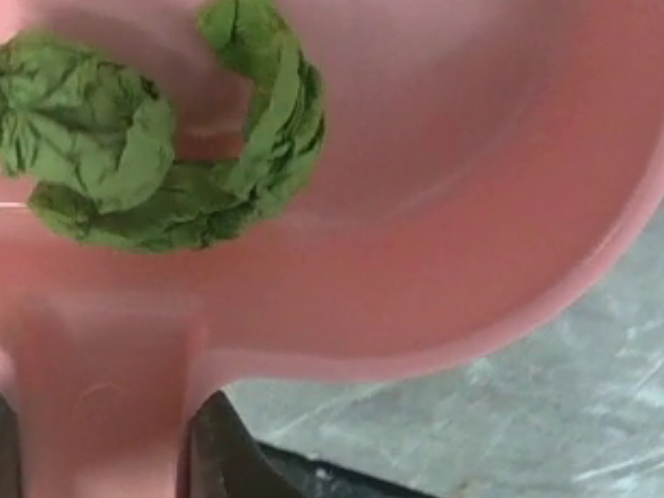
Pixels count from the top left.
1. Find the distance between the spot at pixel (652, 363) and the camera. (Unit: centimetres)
21.3
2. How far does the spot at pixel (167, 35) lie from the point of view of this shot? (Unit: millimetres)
137
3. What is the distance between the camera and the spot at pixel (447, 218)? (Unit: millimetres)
147
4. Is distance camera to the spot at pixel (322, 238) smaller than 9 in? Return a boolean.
True
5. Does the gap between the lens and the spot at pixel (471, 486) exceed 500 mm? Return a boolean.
False
